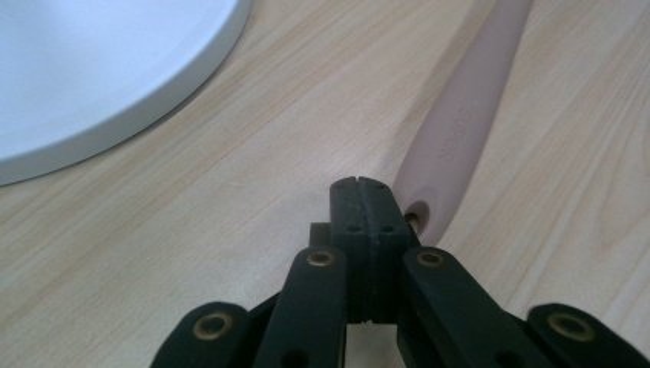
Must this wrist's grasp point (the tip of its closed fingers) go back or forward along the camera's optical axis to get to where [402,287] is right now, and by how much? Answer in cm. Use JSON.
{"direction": "back", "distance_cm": 4.2}

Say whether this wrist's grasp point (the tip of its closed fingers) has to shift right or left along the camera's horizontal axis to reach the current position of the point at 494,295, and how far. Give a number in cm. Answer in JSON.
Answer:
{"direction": "right", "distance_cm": 4.6}

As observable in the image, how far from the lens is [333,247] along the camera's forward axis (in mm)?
74

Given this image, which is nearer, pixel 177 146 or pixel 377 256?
pixel 377 256

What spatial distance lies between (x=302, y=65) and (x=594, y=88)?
5.12 inches

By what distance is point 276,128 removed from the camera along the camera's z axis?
13.2 cm

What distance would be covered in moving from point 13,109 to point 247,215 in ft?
0.30

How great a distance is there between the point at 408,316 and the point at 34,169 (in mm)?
131

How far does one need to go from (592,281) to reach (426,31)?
0.12 meters

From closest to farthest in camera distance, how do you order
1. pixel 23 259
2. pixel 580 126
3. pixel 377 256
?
1. pixel 377 256
2. pixel 23 259
3. pixel 580 126

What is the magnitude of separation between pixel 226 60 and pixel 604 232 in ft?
0.54

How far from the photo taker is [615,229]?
12.0cm

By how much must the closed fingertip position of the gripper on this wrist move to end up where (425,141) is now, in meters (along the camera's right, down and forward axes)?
(0.028, -0.023, 0.010)

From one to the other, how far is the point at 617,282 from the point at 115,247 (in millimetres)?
169

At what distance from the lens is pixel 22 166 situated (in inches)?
4.41

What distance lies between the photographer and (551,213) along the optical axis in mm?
122

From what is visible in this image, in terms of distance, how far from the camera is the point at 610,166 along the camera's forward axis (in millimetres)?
131

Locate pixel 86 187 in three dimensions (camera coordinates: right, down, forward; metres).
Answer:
(-0.085, 0.001, 0.118)

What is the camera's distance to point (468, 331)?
0.05 metres

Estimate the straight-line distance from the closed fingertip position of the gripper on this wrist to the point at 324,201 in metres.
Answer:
0.01

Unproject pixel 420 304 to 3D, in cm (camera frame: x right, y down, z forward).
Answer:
(1.8, 2.2, 6.2)

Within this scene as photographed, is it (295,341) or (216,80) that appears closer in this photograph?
(295,341)

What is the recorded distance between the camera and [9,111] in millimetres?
116

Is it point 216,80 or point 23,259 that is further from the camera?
point 216,80

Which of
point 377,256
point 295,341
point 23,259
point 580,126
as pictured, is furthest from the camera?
point 580,126

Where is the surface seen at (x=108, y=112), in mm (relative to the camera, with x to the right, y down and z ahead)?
(-77, -25, 117)

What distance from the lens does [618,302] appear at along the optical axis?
110 mm
